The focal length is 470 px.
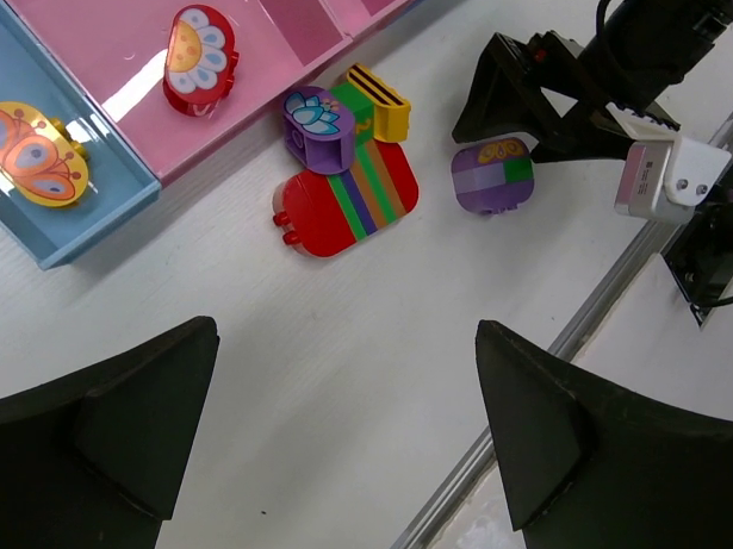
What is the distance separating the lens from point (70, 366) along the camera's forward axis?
30.6cm

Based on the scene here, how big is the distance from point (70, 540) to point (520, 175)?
40.5 centimetres

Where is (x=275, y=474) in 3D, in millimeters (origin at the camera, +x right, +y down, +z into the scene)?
(-72, 159, 368)

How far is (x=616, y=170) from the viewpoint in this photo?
506 mm

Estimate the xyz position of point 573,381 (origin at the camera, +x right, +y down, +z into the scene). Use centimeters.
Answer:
(4.1, 2.1, 9.3)

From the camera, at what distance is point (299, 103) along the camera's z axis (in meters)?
0.327

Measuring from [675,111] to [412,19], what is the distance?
35.0 centimetres

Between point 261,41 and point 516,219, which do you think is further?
point 516,219

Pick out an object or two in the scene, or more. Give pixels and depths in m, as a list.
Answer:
- purple flower brick [318, 120]: 0.316 m
- red flower brick [200, 58]: 0.297 m
- yellow butterfly brick [30, 148]: 0.262 m
- wide pink bin [119, 47]: 0.306 m
- light blue bin [101, 189]: 0.306 m
- red striped multicoloured chunk [346, 195]: 0.347 m

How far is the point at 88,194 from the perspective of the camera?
11.90 inches

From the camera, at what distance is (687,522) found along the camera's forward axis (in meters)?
0.057

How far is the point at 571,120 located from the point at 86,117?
1.028 ft

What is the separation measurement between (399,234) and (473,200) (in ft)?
0.234

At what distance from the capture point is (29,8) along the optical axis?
285 millimetres

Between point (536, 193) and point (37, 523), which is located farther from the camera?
point (536, 193)

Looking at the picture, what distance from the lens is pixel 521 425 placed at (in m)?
0.108

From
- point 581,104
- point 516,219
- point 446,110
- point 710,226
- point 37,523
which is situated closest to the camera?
point 37,523

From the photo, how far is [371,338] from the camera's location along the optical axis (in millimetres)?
396
